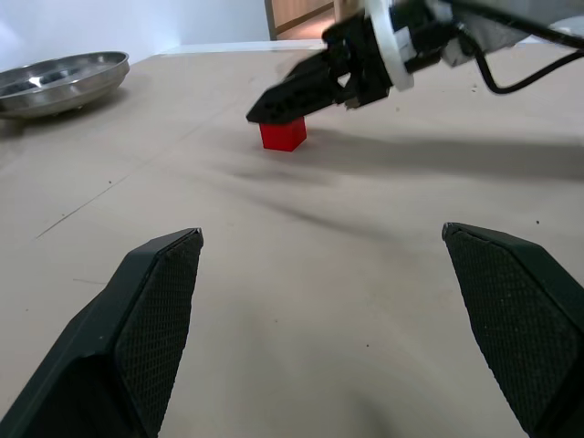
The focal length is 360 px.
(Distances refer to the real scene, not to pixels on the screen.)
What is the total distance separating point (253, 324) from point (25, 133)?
0.438 metres

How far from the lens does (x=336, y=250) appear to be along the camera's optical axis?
0.682 feet

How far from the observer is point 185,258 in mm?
92

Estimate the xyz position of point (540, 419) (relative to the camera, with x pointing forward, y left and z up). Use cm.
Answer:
(6.4, -4.5, -3.6)

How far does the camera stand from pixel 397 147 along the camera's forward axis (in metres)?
0.294

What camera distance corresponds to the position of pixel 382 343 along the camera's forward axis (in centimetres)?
15.6

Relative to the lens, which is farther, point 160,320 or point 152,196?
point 152,196

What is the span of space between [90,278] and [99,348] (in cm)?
18.4

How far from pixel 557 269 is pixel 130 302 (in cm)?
8.1

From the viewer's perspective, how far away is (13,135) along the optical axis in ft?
1.425

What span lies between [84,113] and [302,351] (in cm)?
46.2

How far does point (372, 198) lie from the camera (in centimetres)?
24.3

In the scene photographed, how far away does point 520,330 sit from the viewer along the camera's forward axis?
0.227 feet

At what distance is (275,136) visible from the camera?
31.1cm

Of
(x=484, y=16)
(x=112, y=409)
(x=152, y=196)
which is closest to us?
(x=112, y=409)

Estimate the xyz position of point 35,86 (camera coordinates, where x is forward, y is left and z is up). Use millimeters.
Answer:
(499, 365, 190)

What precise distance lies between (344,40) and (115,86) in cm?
35.6

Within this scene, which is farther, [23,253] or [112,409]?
[23,253]

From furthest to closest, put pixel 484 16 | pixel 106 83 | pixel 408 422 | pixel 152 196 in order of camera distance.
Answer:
pixel 106 83, pixel 152 196, pixel 484 16, pixel 408 422

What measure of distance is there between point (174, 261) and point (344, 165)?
217 millimetres

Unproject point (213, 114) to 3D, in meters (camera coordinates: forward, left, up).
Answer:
(0.413, 0.092, 0.122)

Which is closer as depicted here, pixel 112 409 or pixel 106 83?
pixel 112 409

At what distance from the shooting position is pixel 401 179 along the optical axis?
0.256 m
